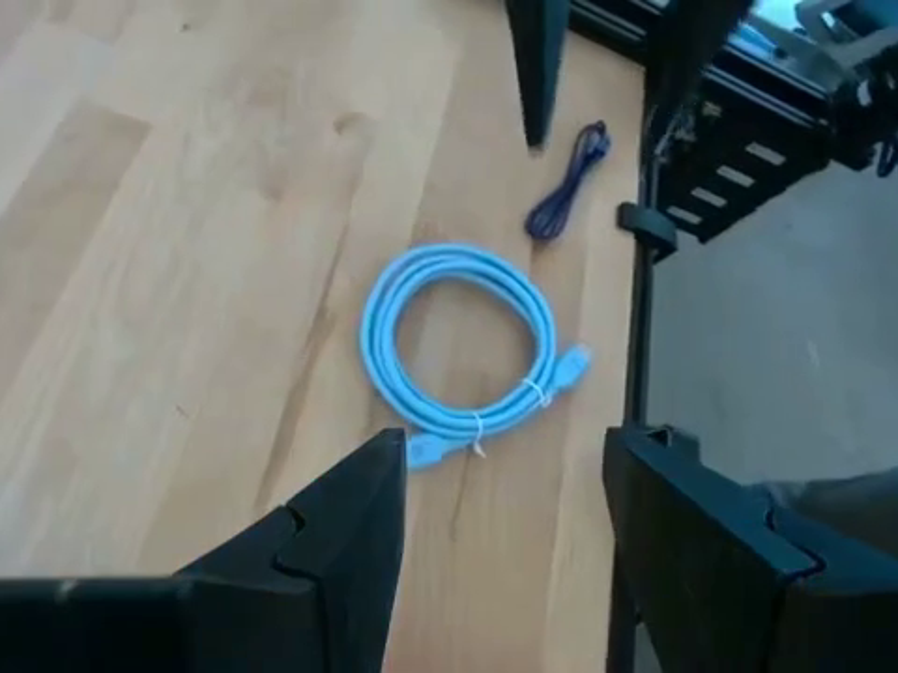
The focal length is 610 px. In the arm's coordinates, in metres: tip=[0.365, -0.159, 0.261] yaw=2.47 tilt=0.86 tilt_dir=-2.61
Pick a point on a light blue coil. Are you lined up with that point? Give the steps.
Light blue coil: at (451, 429)
Spot straight below the gripper: (281, 566)
Offset right in the image ≈ 0.093 m
Offset up in the image ≈ 0.083 m
Image right, in the arm's axes = (cos(yaw), sin(yaw)) = (cos(2.47), sin(2.47)) = (-0.783, 0.622)
Image up, in the arm's axes = (-sin(yaw), cos(yaw)) = (-0.622, -0.783)
Move = offset right * image right + offset up * image up = 0.093 * (-0.783, 0.622) + 0.083 * (-0.622, -0.783) = (-0.124, -0.007) m
Target = tip + move = (0.365, -0.159) + (-0.124, -0.007) = (0.241, -0.166) m
Distance to move = sqrt((-0.124)^2 + (-0.007)^2) = 0.124 m
Lined up (within 0.02 m)? 0.124 >= 0.02, so no
